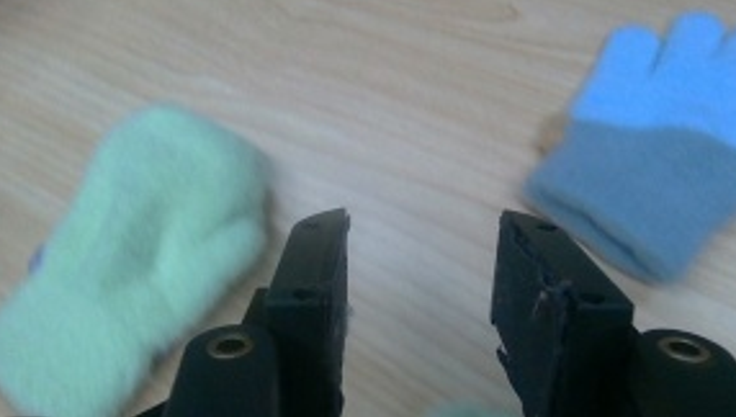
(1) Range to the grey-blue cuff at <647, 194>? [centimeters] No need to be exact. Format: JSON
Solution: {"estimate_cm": 18}
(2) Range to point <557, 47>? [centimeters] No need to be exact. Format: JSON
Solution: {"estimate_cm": 24}
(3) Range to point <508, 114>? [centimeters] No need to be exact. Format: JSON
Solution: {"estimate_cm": 22}
